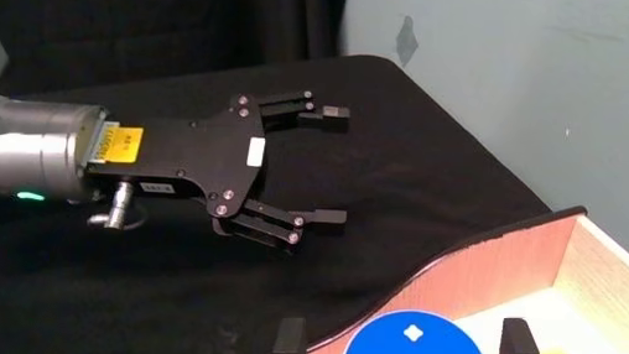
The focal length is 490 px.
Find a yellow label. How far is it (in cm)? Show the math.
Position in the image: (120, 142)
Edges: (99, 143), (138, 146)
Size in pixels = √((138 − 99)² + (146 − 143)²) = 39 px
Physical size ≈ 2.2 cm
Depth = focal length × physical size / size in pixels = 490 × 2.2 / 39 = 27.6 cm
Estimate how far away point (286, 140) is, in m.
0.56
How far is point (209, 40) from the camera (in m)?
0.86
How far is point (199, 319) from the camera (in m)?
0.36
